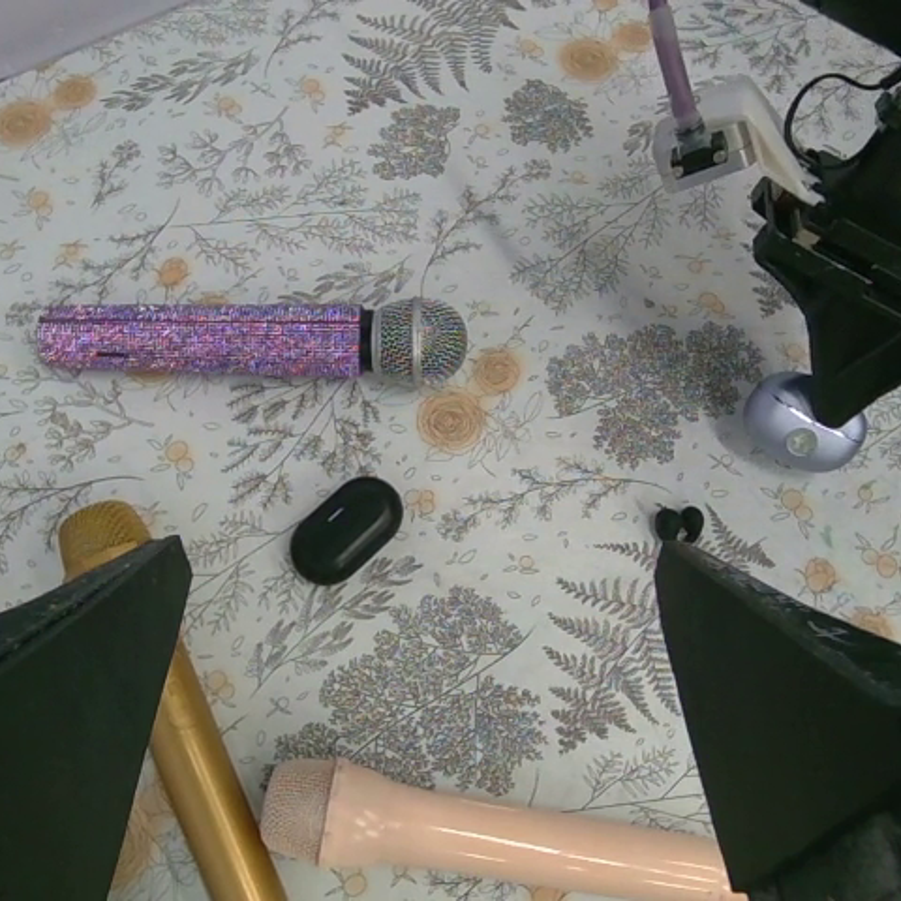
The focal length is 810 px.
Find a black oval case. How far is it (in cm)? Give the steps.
Position in the image: (344, 534)
Opposite edges: (301, 575), (390, 486)
Apparent size = sqrt((390 - 301)^2 + (575 - 486)^2) = 126 px
Actual size: about 6.5 cm
Depth = focal length * actual size / apparent size = 810 * 6.5 / 126 = 41.8 cm
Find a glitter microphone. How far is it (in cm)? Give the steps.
Position in the image: (276, 338)
Opposite edges: (38, 341), (466, 341)
Apparent size = 466 - 38 = 428 px
Actual size: about 23.7 cm
Depth = focal length * actual size / apparent size = 810 * 23.7 / 428 = 44.9 cm
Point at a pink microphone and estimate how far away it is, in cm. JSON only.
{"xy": [344, 817], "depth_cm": 35.2}
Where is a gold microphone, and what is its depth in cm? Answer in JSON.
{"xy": [100, 530], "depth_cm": 39.8}
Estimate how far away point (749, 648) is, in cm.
10.6
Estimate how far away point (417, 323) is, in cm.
43.2
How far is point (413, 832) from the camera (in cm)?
35.7
